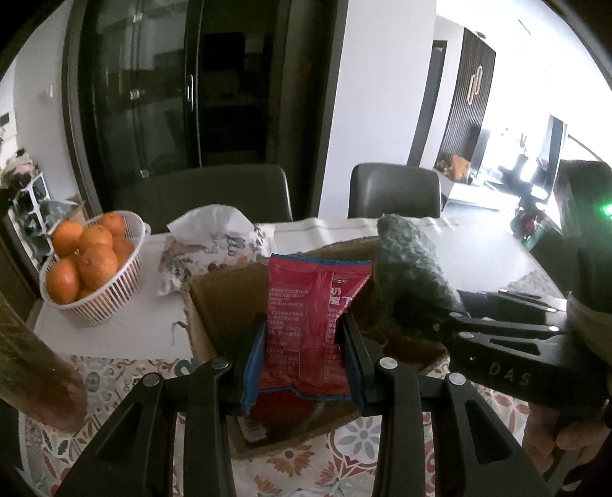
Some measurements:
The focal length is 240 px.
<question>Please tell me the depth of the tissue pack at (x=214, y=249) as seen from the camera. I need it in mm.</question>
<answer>Roughly 348 mm.</answer>
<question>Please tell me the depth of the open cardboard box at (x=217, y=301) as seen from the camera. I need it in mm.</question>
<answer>Roughly 217 mm.</answer>
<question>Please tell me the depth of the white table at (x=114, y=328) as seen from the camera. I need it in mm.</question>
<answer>Roughly 278 mm.</answer>
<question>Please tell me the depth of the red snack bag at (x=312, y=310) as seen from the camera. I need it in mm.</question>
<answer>Roughly 113 mm.</answer>
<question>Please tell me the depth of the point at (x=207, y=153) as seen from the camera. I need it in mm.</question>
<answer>Roughly 1271 mm.</answer>
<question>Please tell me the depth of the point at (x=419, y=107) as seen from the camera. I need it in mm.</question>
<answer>Roughly 1133 mm.</answer>
